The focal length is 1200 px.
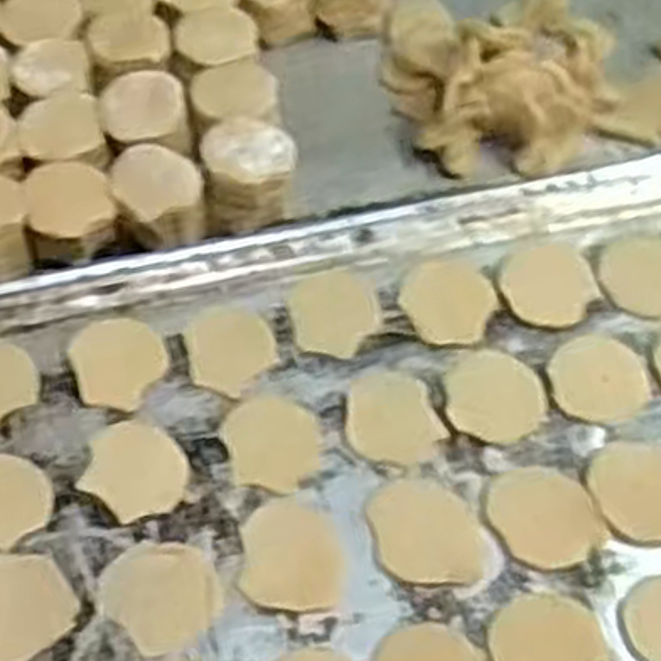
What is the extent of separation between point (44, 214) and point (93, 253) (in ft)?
0.09

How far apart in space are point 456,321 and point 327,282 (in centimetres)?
4.4

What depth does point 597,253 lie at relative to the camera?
0.42m

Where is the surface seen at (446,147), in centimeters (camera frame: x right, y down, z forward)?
(4.3, -7.0, 47.2)

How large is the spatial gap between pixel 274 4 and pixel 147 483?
0.722 ft

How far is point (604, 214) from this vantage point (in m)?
0.43

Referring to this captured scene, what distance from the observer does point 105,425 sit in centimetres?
37.7

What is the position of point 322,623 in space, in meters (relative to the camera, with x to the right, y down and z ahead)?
(-0.003, 0.085, 0.353)

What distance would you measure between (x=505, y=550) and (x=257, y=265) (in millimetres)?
123

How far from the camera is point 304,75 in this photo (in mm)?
504

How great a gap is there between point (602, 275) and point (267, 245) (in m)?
0.11

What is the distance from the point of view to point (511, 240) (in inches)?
16.58

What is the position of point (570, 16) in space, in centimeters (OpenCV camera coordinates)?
(9.9, -13.2, 52.1)

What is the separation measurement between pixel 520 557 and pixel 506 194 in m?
0.13

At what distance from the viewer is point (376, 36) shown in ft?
1.69

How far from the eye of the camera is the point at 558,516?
376mm

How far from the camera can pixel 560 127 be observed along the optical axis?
478mm

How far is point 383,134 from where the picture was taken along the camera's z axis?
0.49 m
